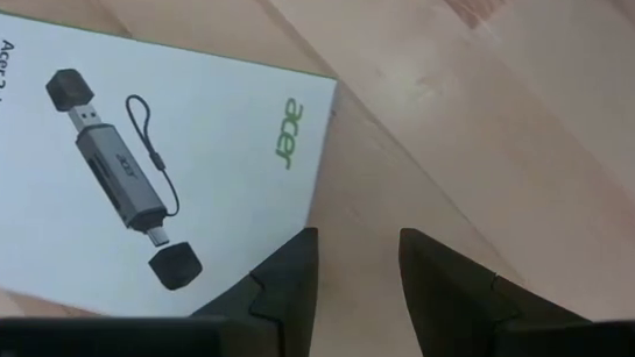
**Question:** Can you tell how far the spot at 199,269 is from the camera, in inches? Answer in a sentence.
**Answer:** The distance from the camera to the spot at 199,269 comes out to 4.3 inches.

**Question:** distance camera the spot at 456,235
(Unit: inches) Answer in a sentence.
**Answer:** Seen from the camera, the spot at 456,235 lies at a depth of 4.8 inches.

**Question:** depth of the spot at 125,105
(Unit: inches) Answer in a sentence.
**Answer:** The spot at 125,105 sits 4.7 inches from the camera.

